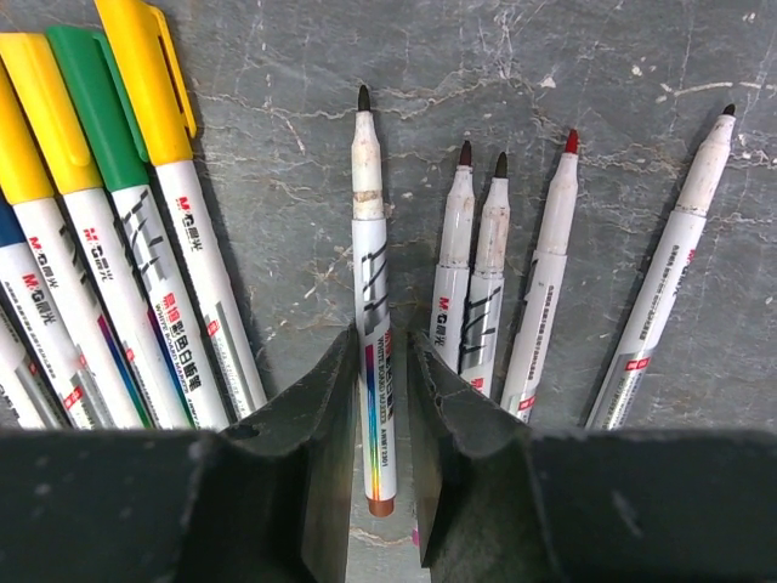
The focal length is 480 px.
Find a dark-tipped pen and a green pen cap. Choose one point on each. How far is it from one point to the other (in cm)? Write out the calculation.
Dark-tipped pen: pixel (500, 173), depth ≈ 13.6 cm
Green pen cap: pixel (81, 51), depth ≈ 11.8 cm
Gap across the image ≈ 11.2 cm
Depth gap = 13.6 - 11.8 = 1.8 cm
Straight-line distance = sqrt(gap across the image^2 + depth gap^2) = sqrt(11.2^2 + 1.8^2) = 11.3 cm
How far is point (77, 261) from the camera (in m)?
0.135
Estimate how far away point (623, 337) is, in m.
0.153
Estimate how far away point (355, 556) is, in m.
0.173
